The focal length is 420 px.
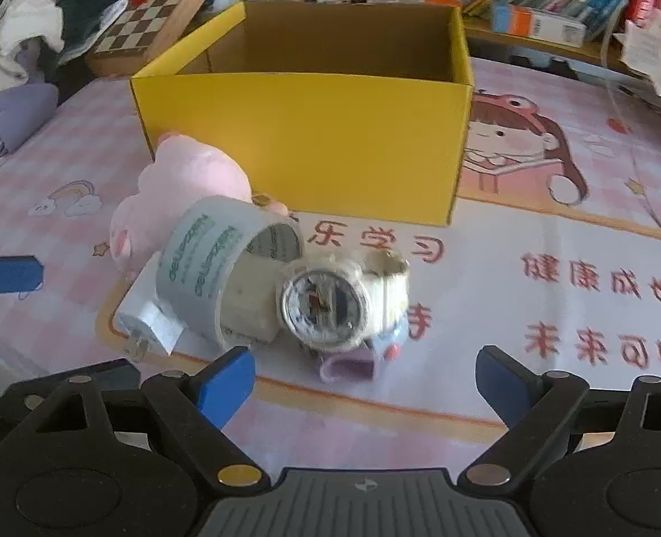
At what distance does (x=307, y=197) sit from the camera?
0.32m

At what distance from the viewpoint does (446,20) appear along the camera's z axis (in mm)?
368

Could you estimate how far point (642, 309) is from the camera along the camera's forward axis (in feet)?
0.83

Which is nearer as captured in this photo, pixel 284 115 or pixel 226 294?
pixel 226 294

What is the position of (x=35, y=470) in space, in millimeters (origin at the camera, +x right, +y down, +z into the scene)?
(-46, 31, 48)

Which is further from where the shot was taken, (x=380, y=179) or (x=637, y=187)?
(x=637, y=187)

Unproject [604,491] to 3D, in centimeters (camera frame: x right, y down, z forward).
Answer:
(3.8, 3.3, 4.5)

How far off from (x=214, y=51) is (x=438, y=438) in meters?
0.38

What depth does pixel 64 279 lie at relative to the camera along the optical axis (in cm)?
30.0

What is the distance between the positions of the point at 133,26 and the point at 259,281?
22.34 inches

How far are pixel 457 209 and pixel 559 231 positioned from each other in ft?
0.29

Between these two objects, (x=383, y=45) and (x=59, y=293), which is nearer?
(x=59, y=293)

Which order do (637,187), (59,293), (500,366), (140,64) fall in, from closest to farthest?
(500,366), (59,293), (637,187), (140,64)

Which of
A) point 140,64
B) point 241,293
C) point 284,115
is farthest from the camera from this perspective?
point 140,64

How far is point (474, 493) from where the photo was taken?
0.05m

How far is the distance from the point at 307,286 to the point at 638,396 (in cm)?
15.5

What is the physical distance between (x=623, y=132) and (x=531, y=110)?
0.423 ft

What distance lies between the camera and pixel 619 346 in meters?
0.24

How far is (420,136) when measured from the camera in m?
0.26

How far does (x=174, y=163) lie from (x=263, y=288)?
105 mm

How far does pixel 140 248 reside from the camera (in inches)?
10.16

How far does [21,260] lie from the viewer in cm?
17.0

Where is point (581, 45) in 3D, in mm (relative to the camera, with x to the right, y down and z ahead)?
(387, -347, 506)
